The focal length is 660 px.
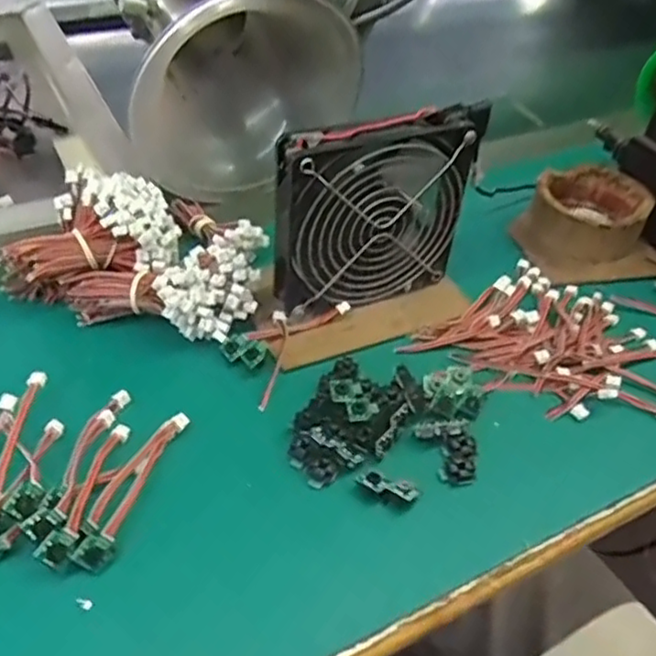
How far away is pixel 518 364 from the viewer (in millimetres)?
411

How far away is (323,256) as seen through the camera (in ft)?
1.330

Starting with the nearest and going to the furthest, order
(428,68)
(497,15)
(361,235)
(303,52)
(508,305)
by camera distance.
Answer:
(361,235) < (508,305) < (303,52) < (497,15) < (428,68)

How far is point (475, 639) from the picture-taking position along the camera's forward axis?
443 millimetres

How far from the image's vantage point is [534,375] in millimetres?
407

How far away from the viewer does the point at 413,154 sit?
1.267 feet

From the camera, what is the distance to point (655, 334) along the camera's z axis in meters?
0.445

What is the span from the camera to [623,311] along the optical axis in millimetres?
460

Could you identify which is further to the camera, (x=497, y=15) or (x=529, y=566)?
(x=497, y=15)

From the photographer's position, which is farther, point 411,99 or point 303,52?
point 411,99

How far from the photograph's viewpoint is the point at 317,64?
19.86 inches

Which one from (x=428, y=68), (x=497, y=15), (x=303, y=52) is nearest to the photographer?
(x=303, y=52)

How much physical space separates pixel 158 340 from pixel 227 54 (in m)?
0.257

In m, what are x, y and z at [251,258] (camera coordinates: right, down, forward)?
(-0.055, -0.050, 0.475)

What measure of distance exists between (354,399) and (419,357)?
0.225 ft

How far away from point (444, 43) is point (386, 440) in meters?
1.173

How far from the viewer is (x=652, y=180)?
19.83 inches

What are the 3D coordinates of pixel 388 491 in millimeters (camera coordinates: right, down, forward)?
(31, 84, 339)

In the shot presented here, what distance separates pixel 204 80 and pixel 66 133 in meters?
0.150

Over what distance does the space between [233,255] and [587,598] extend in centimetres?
33.7

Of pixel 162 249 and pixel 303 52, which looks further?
pixel 303 52

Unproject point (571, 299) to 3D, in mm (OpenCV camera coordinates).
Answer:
(172, -20, 470)

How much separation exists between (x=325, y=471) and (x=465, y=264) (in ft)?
0.869
